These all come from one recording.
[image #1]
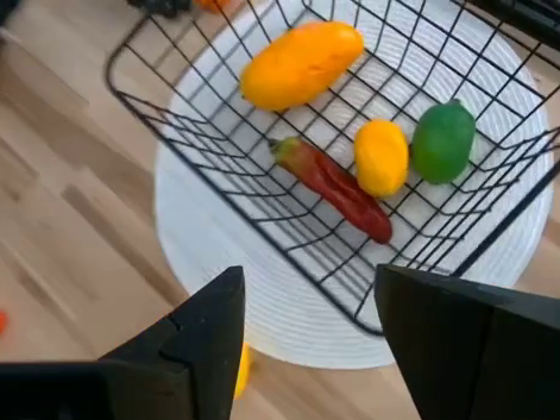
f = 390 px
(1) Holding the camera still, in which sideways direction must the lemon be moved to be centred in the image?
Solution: left
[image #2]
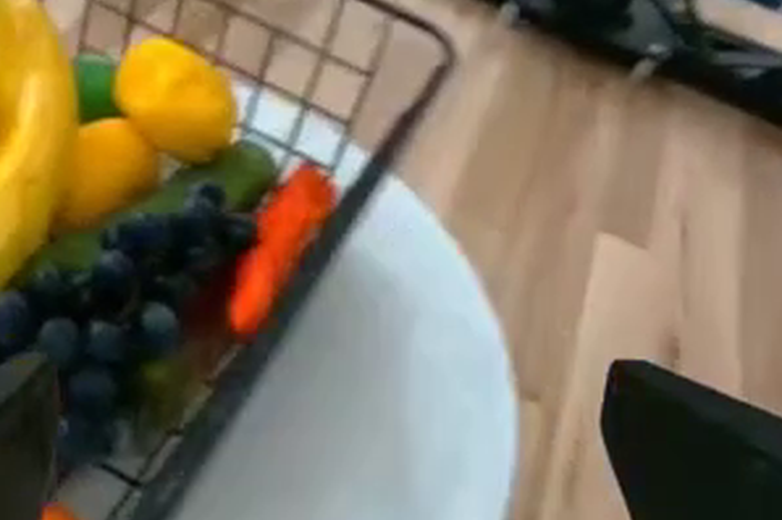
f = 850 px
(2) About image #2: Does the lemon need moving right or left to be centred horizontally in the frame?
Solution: right
